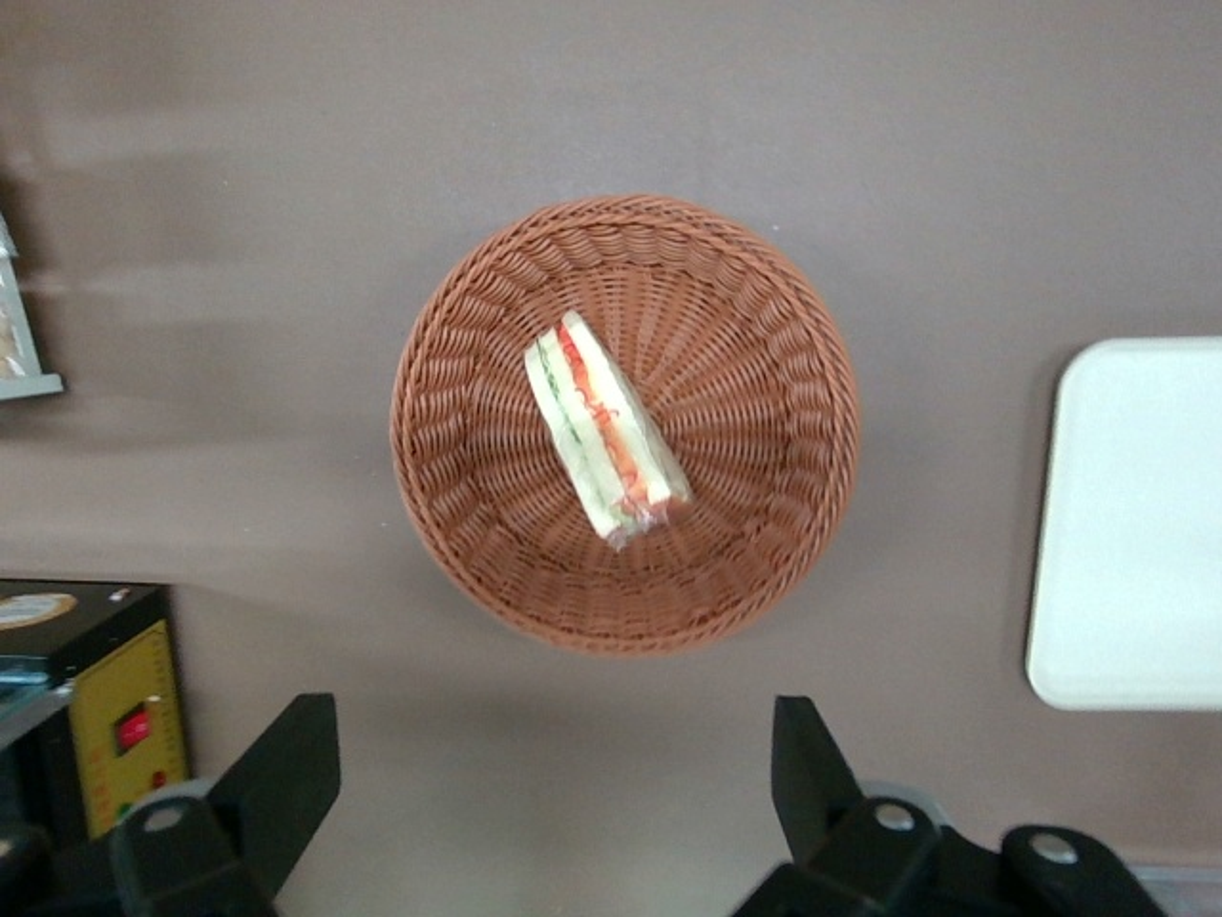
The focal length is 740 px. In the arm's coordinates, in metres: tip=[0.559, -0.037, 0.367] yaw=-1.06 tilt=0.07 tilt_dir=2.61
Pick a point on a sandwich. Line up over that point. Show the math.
Sandwich: at (606, 430)
Going straight down, the gripper lands at: (616, 474)
Error right in the picture ≈ -0.007 m
Error up in the picture ≈ 0.021 m
Picture right, in the arm's axes = (cos(yaw), sin(yaw)) = (cos(-1.06), sin(-1.06)) = (0.489, -0.872)
Picture up, in the arm's axes = (-sin(yaw), cos(yaw)) = (0.872, 0.489)
Move = error right * picture right + error up * picture up = -0.007 * (0.489, -0.872) + 0.021 * (0.872, 0.489) = (0.015, 0.016) m
Target = tip + move = (0.559, -0.037) + (0.015, 0.016) = (0.574, -0.021) m
Distance to move = sqrt(0.015^2 + 0.016^2) = 0.022 m
Lined up before moving (within 0.02 m)? 0.022 >= 0.02, so no
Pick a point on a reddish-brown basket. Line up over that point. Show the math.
Reddish-brown basket: at (459, 497)
Going straight down, the gripper lands at: (616, 474)
Error right in the picture ≈ -0.113 m
Error up in the picture ≈ -0.035 m
Picture right, in the arm's axes = (cos(yaw), sin(yaw)) = (cos(-1.06), sin(-1.06)) = (0.489, -0.872)
Picture up, in the arm's axes = (-sin(yaw), cos(yaw)) = (0.872, 0.489)
Move = error right * picture right + error up * picture up = -0.113 * (0.489, -0.872) + (-0.035) * (0.872, 0.489) = (-0.086, 0.081) m
Target = tip + move = (0.559, -0.037) + (-0.086, 0.081) = (0.473, 0.044) m
Distance to move = sqrt((-0.086)^2 + 0.081^2) = 0.118 m
Lined up before moving (within 0.02 m)? 0.118 >= 0.02, so no
